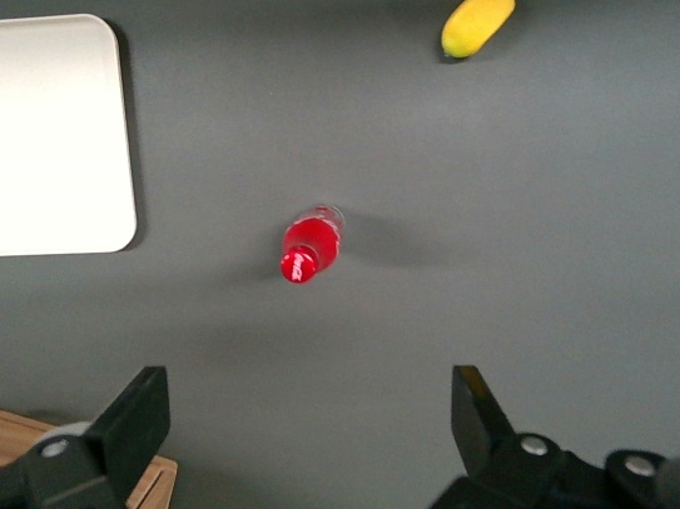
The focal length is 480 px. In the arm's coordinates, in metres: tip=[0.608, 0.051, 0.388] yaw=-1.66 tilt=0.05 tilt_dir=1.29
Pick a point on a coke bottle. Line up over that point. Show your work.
Coke bottle: pixel (311, 245)
Spot straight below the gripper: (344, 214)
Gap right in the picture ≈ -0.023 m
Gap up in the picture ≈ -0.006 m
Picture right, in the arm's axes = (cos(yaw), sin(yaw)) = (cos(-1.66), sin(-1.66)) = (-0.089, -0.996)
Picture up, in the arm's axes = (-sin(yaw), cos(yaw)) = (0.996, -0.089)
Move = gap right × picture right + gap up × picture up = -0.023 × (-0.089, -0.996) + (-0.006) × (0.996, -0.089) = (-0.004, 0.023) m
Target = tip + move = (0.608, 0.051) + (-0.004, 0.023) = (0.604, 0.074) m
Distance to move = √((-0.004)² + 0.023²) = 0.023 m
Lined up before moving (within 0.02 m)? 0.023 ≥ 0.02, so no
